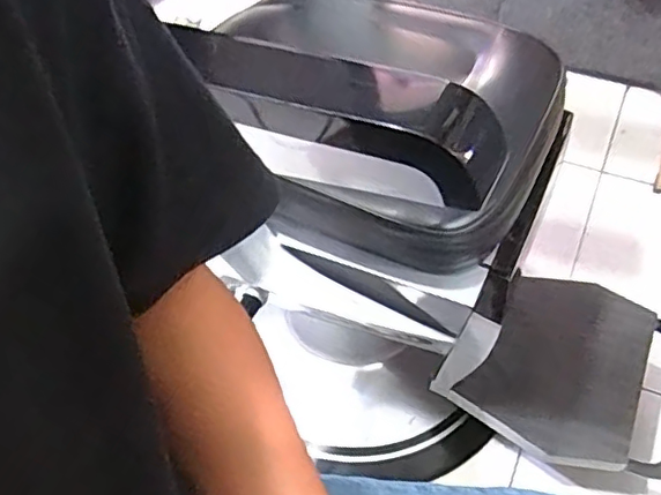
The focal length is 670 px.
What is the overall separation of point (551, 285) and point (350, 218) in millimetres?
571

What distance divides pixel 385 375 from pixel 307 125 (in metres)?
0.707

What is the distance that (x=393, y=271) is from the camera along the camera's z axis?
2.547ft

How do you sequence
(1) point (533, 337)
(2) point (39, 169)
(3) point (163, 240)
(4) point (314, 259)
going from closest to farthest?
(2) point (39, 169) < (3) point (163, 240) < (4) point (314, 259) < (1) point (533, 337)

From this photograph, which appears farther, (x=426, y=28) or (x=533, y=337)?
(x=533, y=337)

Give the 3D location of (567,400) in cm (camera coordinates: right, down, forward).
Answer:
(37.7, 24.4, 102.4)

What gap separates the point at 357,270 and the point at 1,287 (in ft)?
1.914

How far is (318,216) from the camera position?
786mm

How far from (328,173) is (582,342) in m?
0.702

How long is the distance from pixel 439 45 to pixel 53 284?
793 mm

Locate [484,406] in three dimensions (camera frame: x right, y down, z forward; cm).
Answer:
(24.5, 25.2, 103.0)

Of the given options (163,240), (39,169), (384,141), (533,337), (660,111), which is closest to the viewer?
(39,169)

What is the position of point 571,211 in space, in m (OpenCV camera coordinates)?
(0.575, -0.084, 1.567)

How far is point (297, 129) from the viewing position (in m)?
0.558

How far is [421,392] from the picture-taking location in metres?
1.148

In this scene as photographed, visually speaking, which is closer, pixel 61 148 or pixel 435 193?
pixel 61 148

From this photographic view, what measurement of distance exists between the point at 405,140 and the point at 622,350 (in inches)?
29.61

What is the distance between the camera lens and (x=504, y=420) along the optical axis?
100.4 centimetres

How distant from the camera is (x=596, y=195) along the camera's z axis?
1.622 m

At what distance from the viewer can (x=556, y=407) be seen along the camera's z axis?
101.9 centimetres

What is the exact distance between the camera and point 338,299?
2.758 ft

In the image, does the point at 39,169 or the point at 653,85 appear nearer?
the point at 39,169

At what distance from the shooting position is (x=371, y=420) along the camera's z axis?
117.3 cm
